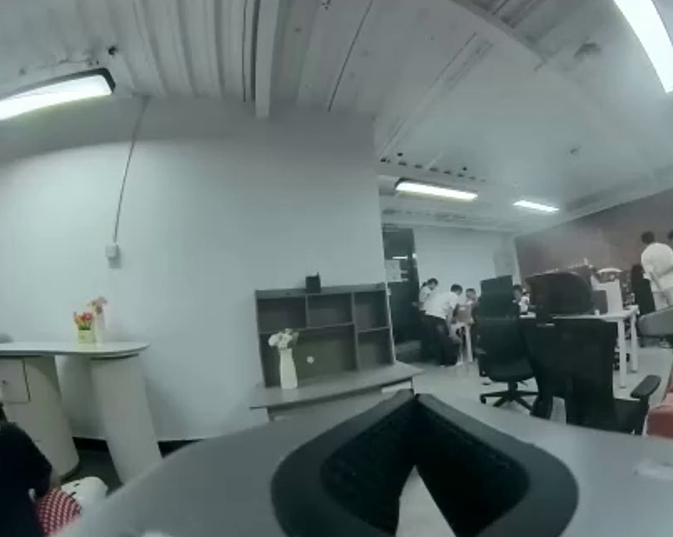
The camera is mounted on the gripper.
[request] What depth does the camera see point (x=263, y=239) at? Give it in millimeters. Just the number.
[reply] 1883
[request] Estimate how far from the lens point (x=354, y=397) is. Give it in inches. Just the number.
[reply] 54
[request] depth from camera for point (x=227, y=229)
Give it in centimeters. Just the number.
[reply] 184
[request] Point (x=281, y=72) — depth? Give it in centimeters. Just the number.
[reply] 179
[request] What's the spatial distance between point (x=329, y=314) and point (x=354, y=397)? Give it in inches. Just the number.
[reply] 25
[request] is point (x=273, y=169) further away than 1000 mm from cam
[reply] Yes
